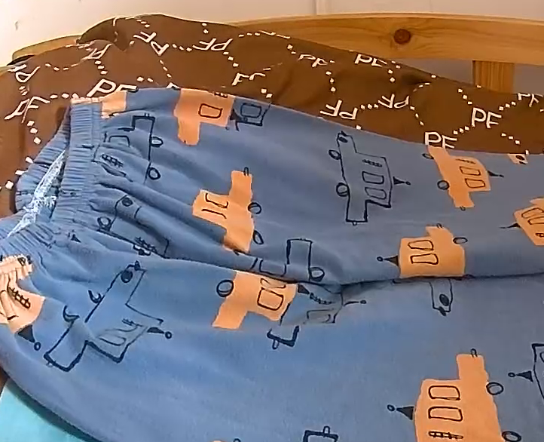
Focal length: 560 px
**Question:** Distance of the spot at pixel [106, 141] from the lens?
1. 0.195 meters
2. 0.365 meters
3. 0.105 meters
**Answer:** 2

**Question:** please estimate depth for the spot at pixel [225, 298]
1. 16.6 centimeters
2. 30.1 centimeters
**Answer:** 2

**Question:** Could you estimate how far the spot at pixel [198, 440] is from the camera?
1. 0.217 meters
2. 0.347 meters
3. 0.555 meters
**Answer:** 1

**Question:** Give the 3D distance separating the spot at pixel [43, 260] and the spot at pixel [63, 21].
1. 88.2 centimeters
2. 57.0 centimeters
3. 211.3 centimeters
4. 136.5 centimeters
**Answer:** 2

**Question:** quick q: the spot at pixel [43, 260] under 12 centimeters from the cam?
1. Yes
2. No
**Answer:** 2

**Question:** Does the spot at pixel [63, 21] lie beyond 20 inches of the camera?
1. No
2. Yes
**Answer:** 2

